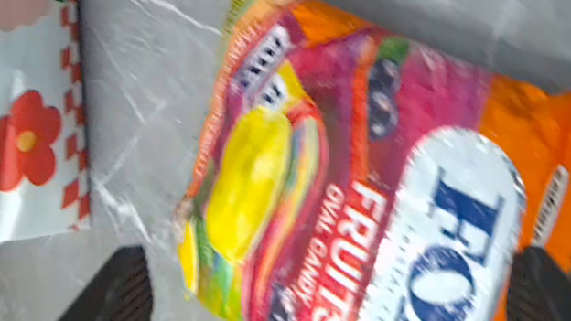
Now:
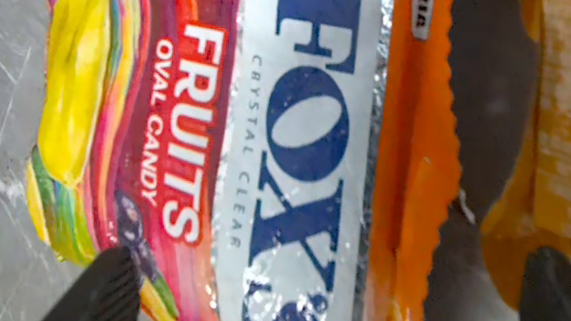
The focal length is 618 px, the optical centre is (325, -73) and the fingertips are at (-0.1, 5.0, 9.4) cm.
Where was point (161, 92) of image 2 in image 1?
[327, 224]
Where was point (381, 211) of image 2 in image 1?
out of view
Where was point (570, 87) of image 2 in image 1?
out of view
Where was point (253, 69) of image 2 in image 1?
[404, 234]
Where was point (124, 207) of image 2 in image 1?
[280, 297]
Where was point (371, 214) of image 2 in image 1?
out of view
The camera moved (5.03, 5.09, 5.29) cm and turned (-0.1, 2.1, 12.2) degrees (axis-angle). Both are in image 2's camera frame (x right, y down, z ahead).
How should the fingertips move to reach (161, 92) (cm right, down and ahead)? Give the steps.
Match in image 1: (327, 224)
Lens distortion: small
With the camera's turn undone = (327, 224) rotated by (0.1, -2.1, -12.2) degrees = (367, 218)
Parallax in x = 367 - 161 = 206 px
Pixels from centre = 367 - 325 = 42 px
Depth = (focal length * move right - pixels from centre * move ahead) / parallax = (618 * 5.03 - 42 * 5.29) / 206 = (3108.54 - 222.18) / 206 = 2886.36 / 206 = 14.0 cm
Right of the camera ≈ -3.7 cm
Down from the camera ≈ 3.5 cm
Offset = (right, down, depth) - fingertips = (-3.7, 3.5, 14.0) - (-0.1, 5.0, 9.4) = (-3.6, -1.5, 4.6) cm
If I closed now, would that point be between the fingertips? no
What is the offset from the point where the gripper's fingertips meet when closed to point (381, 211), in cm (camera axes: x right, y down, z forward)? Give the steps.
Match in image 1: out of view, so can't triangulate
Estimated depth ≈ 11.8 cm
Right of the camera ≈ 1.1 cm
Down from the camera ≈ 5.1 cm
Offset = (right, down, depth) - fingertips = (1.1, 5.1, 11.8) - (-0.1, 5.0, 9.4) = (1.2, 0.1, 2.4) cm
If I closed now, would that point be between the fingertips? no
